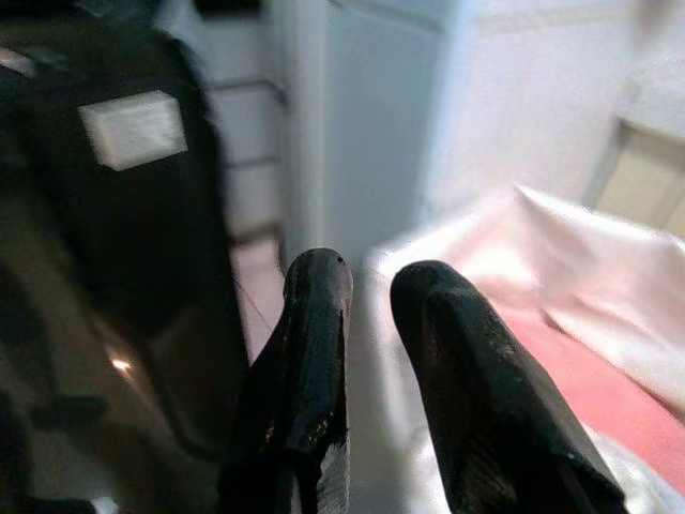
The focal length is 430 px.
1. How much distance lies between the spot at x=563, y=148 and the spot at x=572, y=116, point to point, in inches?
About 0.9 inches
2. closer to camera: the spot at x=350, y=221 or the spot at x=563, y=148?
The spot at x=563, y=148
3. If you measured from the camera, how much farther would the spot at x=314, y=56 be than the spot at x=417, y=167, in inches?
About 2.1 inches
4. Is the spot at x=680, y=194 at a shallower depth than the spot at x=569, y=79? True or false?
False
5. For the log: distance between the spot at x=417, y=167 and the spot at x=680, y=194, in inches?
About 11.0 inches
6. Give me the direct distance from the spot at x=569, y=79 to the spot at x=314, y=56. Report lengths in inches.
About 7.4 inches
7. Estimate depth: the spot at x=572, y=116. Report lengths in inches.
About 11.6 inches
